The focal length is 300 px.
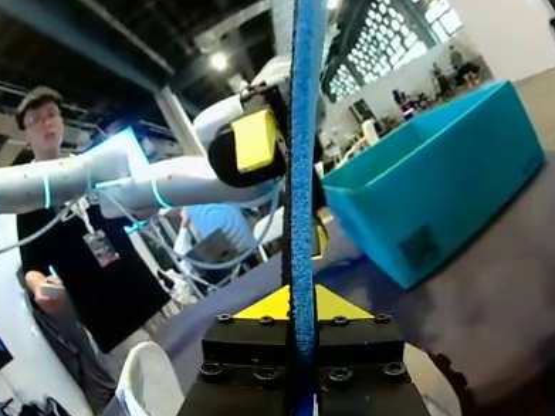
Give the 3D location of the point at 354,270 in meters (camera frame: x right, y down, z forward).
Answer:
(0.126, 0.106, 0.483)

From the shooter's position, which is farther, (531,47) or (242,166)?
(531,47)

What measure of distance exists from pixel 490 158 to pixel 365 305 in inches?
9.97

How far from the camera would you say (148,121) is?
23.490 ft

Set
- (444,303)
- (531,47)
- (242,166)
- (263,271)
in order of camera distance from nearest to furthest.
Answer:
(242,166) < (444,303) < (263,271) < (531,47)

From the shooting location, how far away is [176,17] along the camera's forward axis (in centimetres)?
533.2

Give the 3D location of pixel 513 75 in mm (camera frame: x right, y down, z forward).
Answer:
(4521, -2453, 4006)

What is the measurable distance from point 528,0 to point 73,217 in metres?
6.073

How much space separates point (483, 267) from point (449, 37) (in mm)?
7333

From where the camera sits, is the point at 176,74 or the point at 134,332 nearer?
the point at 134,332

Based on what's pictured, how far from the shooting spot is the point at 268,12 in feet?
20.348

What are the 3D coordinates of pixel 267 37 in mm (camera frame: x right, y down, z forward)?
(-343, -4469, 6986)

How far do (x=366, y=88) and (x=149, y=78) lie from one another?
551.6 cm

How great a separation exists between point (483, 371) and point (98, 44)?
6.745 m

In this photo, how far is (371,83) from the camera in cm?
692.6

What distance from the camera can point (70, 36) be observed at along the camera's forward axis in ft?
12.445

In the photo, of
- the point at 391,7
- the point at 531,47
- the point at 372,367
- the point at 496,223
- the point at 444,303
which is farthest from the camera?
the point at 391,7

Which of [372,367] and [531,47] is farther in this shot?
[531,47]

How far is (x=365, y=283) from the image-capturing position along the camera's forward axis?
0.418 meters

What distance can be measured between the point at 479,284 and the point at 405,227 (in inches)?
4.27

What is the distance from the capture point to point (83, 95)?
5579 millimetres

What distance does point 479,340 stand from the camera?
0.622 feet

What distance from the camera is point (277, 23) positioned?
6.391m
